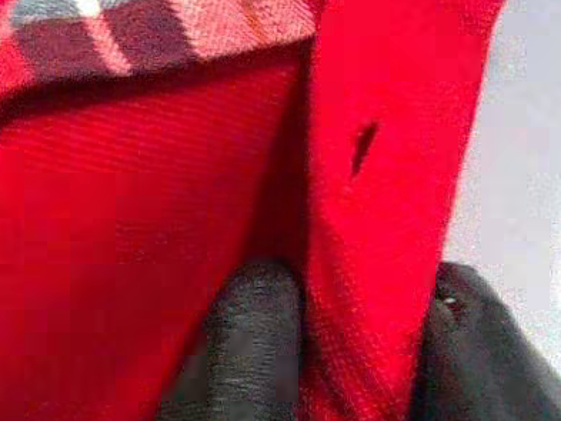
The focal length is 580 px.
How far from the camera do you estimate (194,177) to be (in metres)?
0.08

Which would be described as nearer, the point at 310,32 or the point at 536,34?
the point at 310,32

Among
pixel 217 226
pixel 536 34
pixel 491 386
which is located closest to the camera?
pixel 491 386

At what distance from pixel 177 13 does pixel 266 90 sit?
16 millimetres

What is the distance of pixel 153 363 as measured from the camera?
0.09 m

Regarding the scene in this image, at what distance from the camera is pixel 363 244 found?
75 millimetres

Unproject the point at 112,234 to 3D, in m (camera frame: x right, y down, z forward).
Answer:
(-0.023, 0.003, 0.079)

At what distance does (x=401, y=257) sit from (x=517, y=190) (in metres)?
0.09

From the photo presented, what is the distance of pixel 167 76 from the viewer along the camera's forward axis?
77 millimetres

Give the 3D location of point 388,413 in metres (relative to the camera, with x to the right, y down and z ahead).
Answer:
(0.013, 0.025, 0.070)

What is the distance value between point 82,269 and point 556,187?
12.4 cm

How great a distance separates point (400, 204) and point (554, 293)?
0.08 m

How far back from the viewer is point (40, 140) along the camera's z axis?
0.07m

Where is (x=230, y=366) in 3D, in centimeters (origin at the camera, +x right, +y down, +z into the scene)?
(-0.6, 1.8, 6.6)

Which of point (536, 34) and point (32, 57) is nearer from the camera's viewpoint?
point (32, 57)

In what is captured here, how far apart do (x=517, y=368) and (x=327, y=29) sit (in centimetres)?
5.2

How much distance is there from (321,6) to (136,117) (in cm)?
3.2

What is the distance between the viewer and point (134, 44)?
0.07 m

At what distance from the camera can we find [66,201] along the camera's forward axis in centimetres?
7.5

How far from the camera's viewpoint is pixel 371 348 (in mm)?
71

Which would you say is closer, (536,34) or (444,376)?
(444,376)

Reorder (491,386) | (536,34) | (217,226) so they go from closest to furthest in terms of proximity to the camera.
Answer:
(491,386) → (217,226) → (536,34)

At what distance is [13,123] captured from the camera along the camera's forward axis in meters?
0.07
